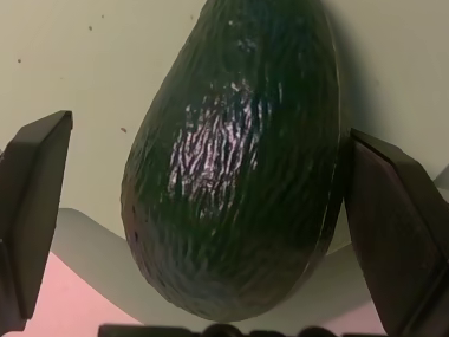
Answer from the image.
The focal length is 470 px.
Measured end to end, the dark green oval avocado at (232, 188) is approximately 7.9 cm.
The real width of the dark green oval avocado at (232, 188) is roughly 5.0 cm.
